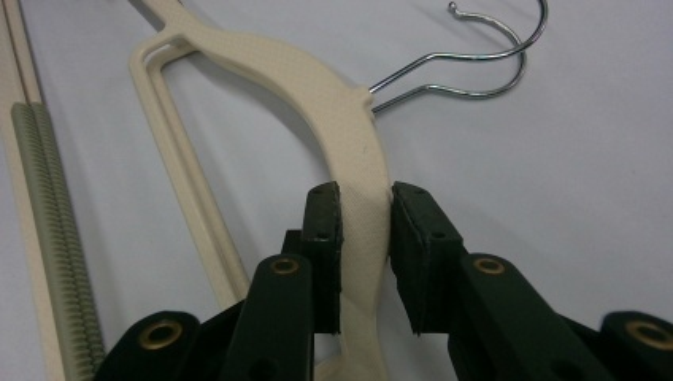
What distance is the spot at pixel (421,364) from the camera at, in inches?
4.1 inches
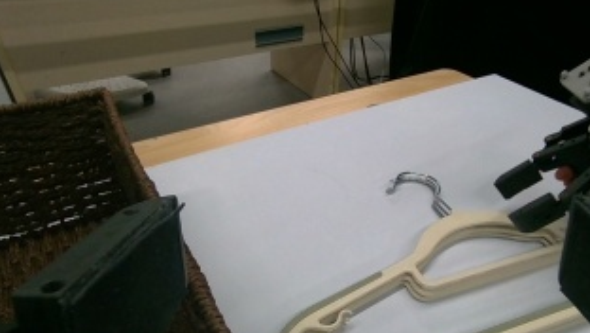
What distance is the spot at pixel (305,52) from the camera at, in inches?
77.2 inches
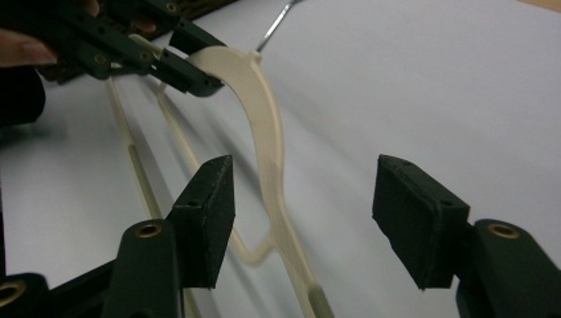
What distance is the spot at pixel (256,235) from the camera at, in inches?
7.2 inches
